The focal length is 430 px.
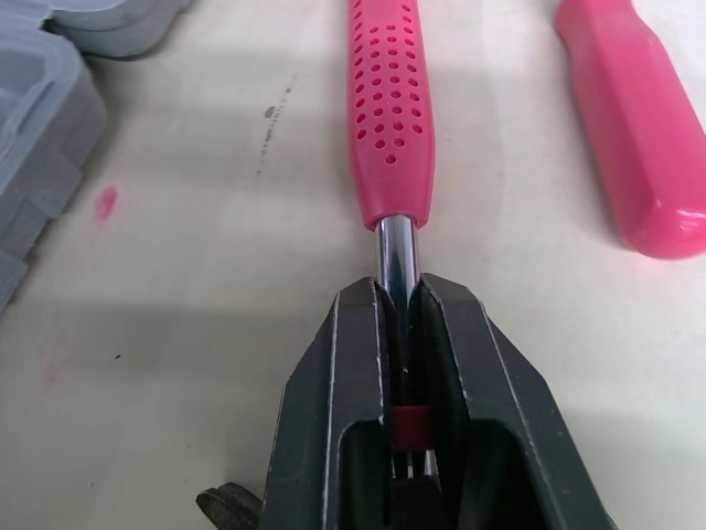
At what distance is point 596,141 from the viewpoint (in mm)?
111

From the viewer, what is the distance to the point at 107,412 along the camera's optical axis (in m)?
0.090

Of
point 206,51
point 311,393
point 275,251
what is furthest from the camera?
point 206,51

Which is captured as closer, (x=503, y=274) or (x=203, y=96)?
(x=503, y=274)

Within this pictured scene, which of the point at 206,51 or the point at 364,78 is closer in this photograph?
the point at 364,78

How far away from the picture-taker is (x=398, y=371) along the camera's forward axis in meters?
0.083

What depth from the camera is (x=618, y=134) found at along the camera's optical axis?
103 millimetres

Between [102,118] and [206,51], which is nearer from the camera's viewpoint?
[102,118]

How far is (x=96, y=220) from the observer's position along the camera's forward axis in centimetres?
10.8

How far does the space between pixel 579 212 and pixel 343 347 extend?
7.7 centimetres

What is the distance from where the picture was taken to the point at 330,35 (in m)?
0.135

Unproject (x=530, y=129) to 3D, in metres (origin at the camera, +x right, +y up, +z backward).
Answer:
(0.049, 0.038, -0.120)

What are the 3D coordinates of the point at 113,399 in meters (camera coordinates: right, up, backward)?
(-0.051, -0.028, -0.091)

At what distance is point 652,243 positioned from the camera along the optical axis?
0.314ft

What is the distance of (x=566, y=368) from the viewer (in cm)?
9.3

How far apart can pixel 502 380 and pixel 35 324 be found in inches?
3.93

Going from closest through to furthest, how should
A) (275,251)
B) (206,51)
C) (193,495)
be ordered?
(193,495) < (275,251) < (206,51)

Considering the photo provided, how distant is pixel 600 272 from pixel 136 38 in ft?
0.457

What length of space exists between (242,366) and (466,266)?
56mm

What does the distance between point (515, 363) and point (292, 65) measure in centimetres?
10.8

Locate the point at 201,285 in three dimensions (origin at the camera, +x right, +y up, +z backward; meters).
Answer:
(-0.036, -0.004, -0.101)

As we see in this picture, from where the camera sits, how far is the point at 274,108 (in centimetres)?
12.2
